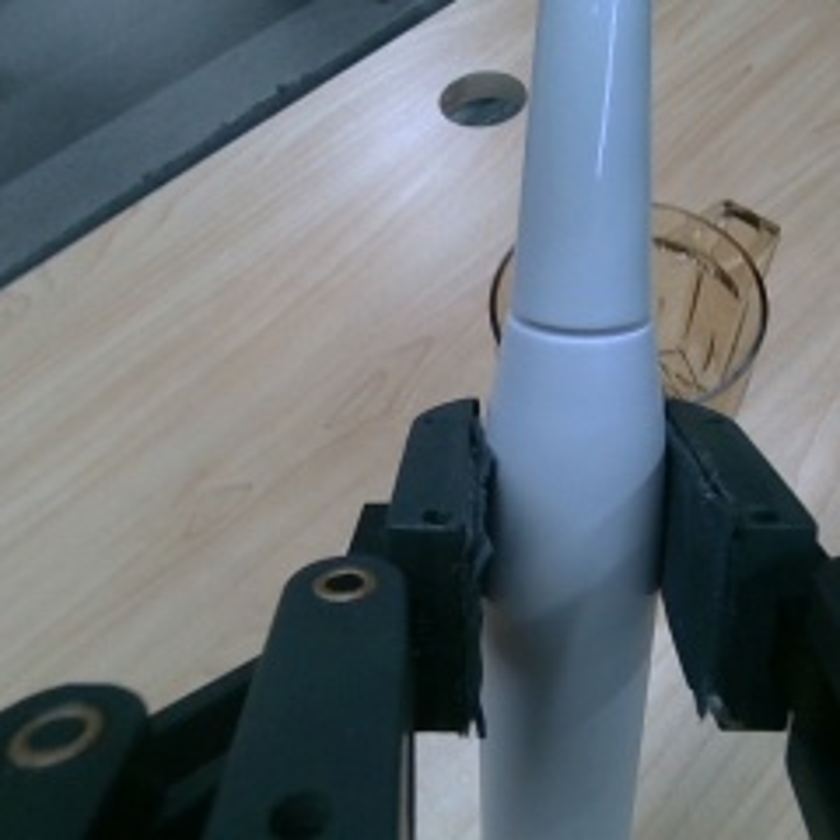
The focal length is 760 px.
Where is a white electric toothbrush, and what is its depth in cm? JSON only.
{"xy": [575, 428], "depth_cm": 8.5}
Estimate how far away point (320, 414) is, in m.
0.32
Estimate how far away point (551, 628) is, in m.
0.09
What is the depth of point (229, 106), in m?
1.42
